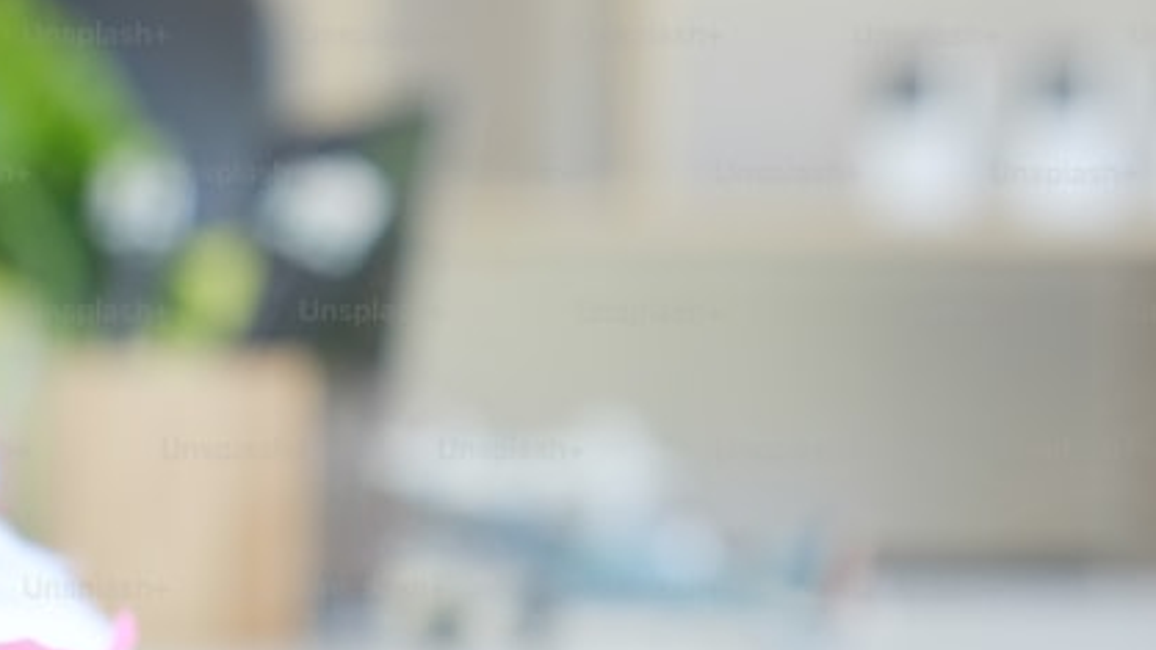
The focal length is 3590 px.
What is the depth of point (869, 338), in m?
3.200
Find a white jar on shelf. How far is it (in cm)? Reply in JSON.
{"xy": [1068, 147], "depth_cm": 303.6}
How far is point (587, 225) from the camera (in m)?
2.971
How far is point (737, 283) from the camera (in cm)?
318.1
